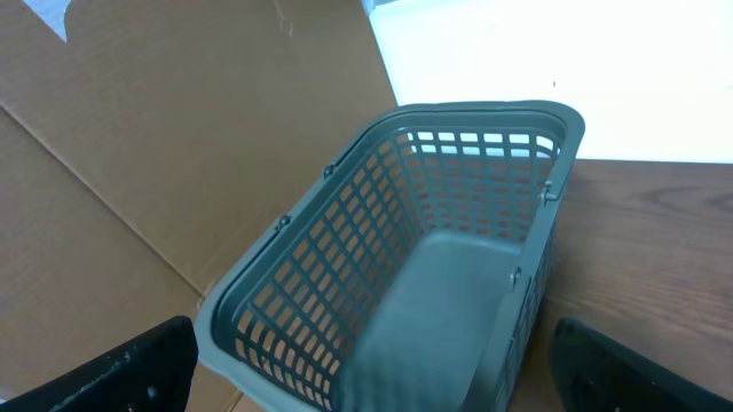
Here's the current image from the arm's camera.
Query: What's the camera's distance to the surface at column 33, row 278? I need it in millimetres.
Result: Approximately 384 mm.
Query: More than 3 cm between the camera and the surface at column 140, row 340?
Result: Yep.
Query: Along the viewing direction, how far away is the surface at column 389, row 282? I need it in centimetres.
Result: Approximately 64.2 cm.
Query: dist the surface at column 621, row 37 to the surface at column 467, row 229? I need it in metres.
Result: Approximately 0.393 m.
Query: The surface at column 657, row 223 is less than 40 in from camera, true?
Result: Yep.
